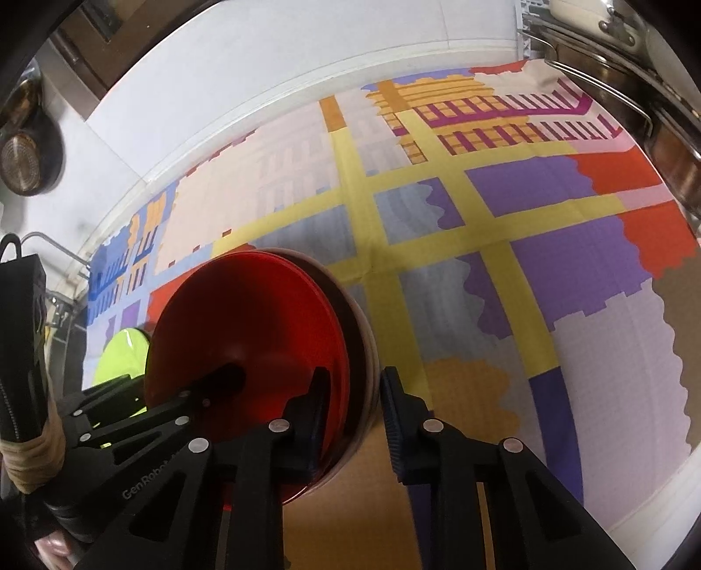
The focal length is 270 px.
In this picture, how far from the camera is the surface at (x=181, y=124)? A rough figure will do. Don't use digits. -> two hundred ninety-five millimetres
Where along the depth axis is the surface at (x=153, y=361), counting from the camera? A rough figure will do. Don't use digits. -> one hundred nineteen millimetres
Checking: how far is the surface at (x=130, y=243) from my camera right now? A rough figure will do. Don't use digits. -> three hundred sixty-seven millimetres
